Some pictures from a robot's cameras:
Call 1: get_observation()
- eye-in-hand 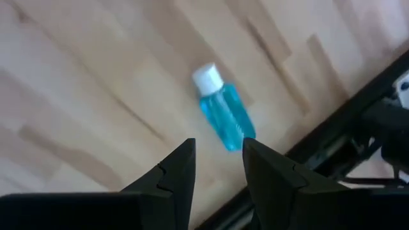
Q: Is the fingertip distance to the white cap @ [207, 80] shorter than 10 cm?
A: Yes.
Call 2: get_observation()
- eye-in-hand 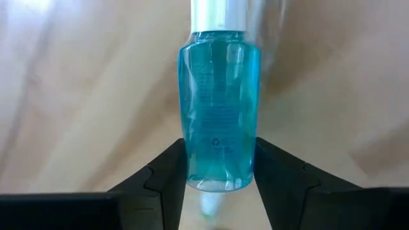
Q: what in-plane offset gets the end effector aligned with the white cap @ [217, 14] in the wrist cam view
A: Left 1 cm; up 6 cm.
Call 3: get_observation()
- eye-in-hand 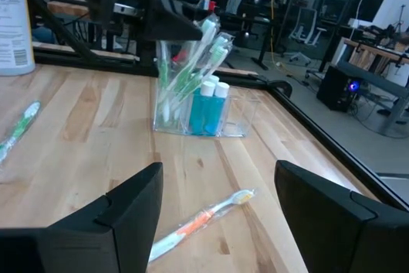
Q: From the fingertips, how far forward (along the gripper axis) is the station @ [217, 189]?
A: Approx. 20 cm.
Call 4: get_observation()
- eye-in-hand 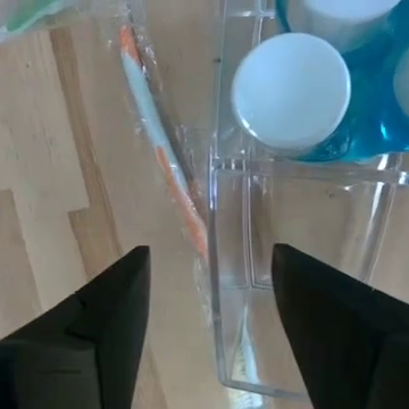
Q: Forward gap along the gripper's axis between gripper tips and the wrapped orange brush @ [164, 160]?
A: Approx. 8 cm.
